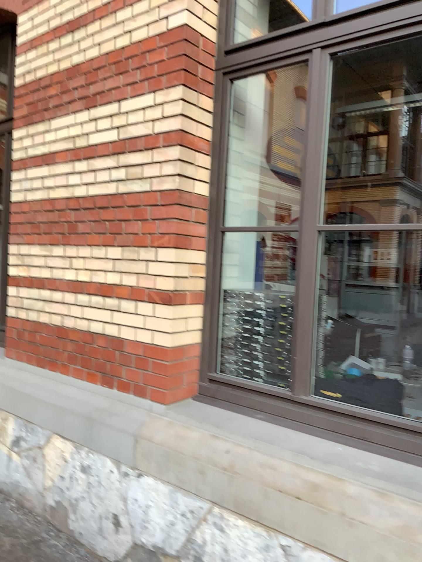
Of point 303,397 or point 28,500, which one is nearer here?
point 303,397

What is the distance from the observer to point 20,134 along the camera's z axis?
3172 millimetres

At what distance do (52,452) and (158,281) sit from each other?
1.23 meters

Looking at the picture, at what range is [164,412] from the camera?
2250mm

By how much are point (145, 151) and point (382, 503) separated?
1.87 meters

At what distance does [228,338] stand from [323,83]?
131 centimetres

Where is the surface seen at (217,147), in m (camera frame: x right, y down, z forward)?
(0.04, -0.65, 2.38)

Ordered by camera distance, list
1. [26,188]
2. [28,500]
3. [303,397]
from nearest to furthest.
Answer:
[303,397], [28,500], [26,188]

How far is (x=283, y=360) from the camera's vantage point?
2.35 meters

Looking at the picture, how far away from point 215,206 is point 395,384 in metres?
1.19

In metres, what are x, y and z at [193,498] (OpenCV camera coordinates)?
(-0.07, 0.97, 2.03)

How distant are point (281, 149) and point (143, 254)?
6.70ft

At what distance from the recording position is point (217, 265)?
2.43 meters

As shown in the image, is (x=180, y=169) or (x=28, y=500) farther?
(x=28, y=500)

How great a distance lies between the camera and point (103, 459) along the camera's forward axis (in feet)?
8.03

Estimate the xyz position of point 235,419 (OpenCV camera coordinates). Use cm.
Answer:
(12, 67, 215)

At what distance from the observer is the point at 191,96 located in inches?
90.3

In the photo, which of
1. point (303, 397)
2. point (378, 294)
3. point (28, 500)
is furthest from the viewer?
point (378, 294)

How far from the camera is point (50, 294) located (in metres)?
2.89

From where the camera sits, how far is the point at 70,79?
279 centimetres

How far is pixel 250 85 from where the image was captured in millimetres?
2760

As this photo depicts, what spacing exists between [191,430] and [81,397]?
30.6 inches
